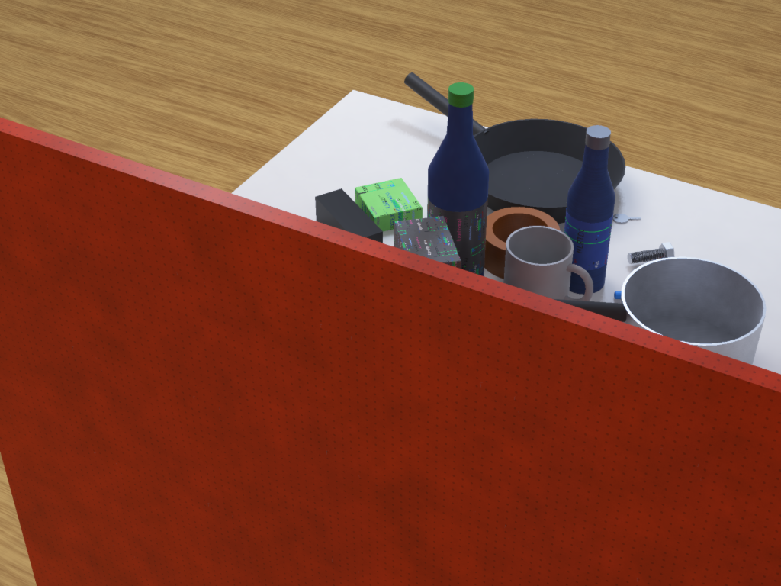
(1) Estimate the distance from the camera to the bolt @ column 652, row 254. In feet, please. A rough figure will do.
Solution: 6 feet
(2) Given the mug @ column 543, row 252 and pixel column 412, row 84, return the one closer to the camera.
Solution: the mug @ column 543, row 252
(3) How far does the camera sit from the box @ column 388, row 203? In feet, please. A rough figure will do.
Solution: 6 feet
